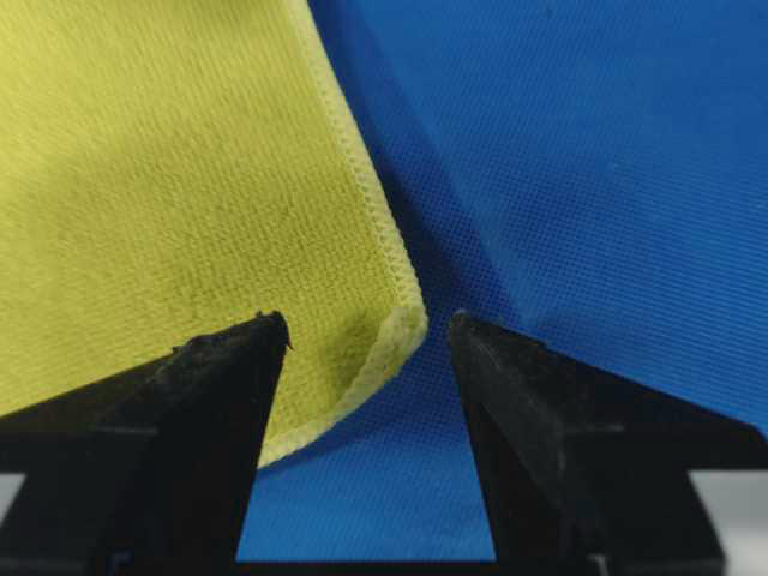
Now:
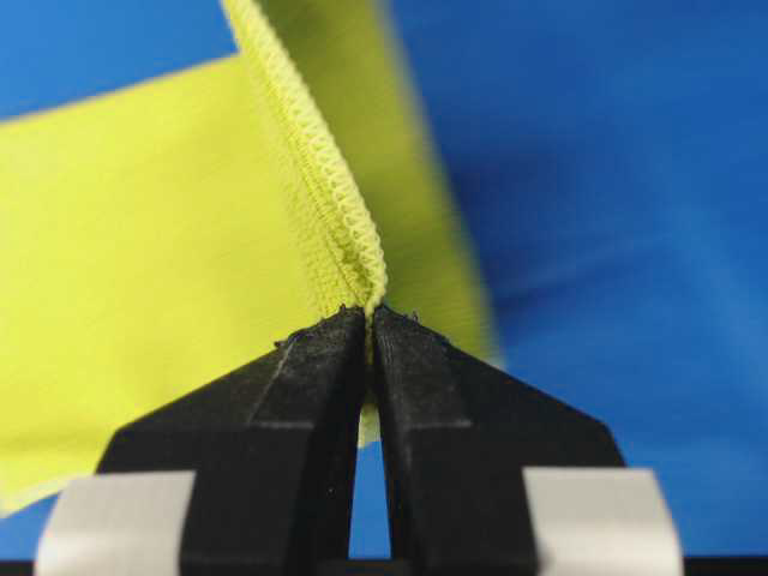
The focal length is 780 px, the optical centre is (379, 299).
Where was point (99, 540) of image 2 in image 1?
on the gripper
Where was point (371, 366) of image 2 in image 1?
on the gripper
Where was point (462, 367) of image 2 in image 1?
on the gripper
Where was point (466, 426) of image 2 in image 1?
on the gripper
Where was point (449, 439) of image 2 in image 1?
on the gripper
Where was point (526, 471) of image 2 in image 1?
on the gripper
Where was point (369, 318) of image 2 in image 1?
on the gripper
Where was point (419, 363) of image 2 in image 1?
on the gripper
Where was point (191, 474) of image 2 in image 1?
on the gripper
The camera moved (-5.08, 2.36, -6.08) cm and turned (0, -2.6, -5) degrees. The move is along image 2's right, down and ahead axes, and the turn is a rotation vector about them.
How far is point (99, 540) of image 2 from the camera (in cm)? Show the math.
Match in image 1: it moves with the camera, so can't triangulate
Depth ≈ 7.5 cm
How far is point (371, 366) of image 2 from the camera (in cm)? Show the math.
Match in image 1: it moves with the camera, so can't triangulate
Depth ≈ 14.5 cm
